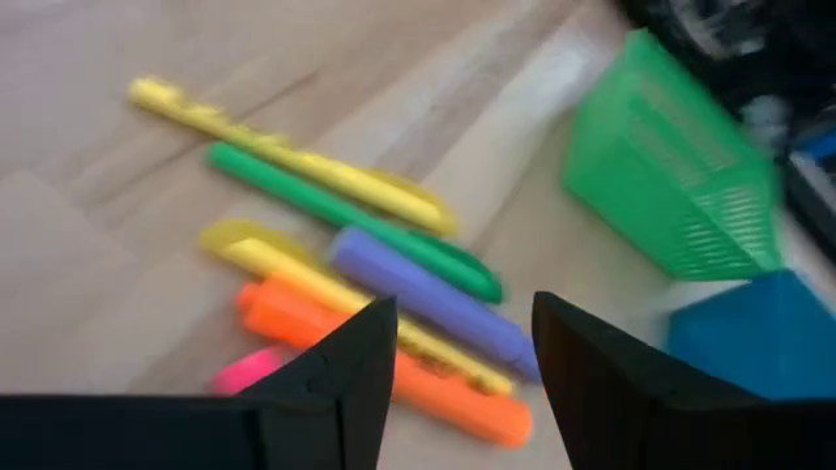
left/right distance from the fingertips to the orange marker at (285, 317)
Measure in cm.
5.4 centimetres left.
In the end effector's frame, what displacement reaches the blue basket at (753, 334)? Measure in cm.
16.1 centimetres right, then 6.8 centimetres down, then 9.0 centimetres forward.
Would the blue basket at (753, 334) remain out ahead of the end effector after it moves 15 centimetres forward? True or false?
False.
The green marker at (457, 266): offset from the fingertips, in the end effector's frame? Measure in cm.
0.6 centimetres right, then 2.3 centimetres down, then 7.5 centimetres forward.
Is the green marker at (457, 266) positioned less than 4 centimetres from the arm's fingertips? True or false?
False.
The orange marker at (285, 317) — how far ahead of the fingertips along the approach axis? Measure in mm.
25 millimetres.
